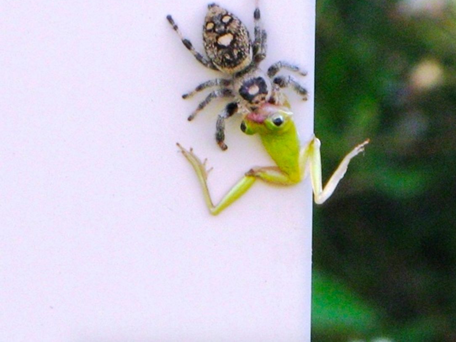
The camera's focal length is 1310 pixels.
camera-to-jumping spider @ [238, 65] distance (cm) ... 17.7
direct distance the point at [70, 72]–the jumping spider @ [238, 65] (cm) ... 2.6
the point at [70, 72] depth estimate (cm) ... 16.0
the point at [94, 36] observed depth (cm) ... 16.1
